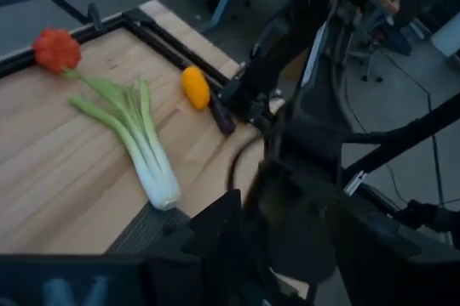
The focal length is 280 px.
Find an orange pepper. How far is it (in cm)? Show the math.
Position in the image: (56, 48)
Endpoints: (47, 68), (67, 31)
Size in pixels = sqrt((67 - 47)**2 + (68 - 31)**2) = 42 px
True size ~ 8.1 cm
Distance from the camera = focal length * true size / size in pixels = 280 * 8.1 / 42 = 54.0 cm
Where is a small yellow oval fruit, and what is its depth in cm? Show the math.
Position in the image: (194, 82)
Endpoints: (186, 68), (205, 106)
Size in pixels = sqrt((205 - 186)**2 + (106 - 68)**2) = 42 px
True size ~ 11.1 cm
Distance from the camera = focal length * true size / size in pixels = 280 * 11.1 / 42 = 74.0 cm
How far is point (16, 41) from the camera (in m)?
1.48
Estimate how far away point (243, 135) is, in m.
0.74
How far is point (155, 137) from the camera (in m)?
0.57
